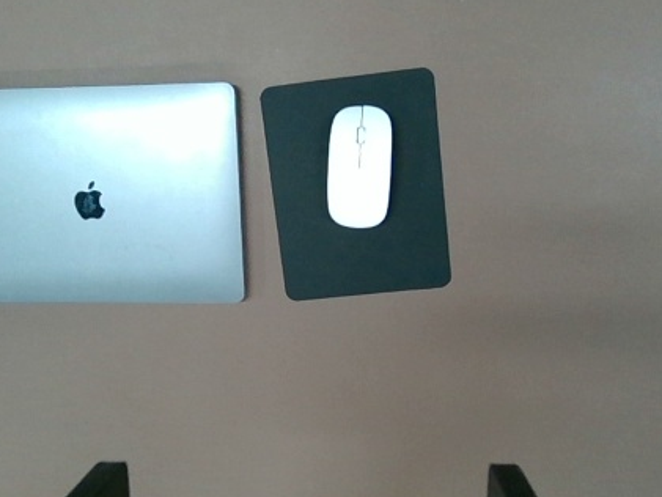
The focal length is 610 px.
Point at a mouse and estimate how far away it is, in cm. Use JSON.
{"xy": [360, 167], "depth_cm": 57.2}
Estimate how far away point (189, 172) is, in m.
0.585
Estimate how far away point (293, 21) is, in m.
0.562
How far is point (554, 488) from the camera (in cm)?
63.5
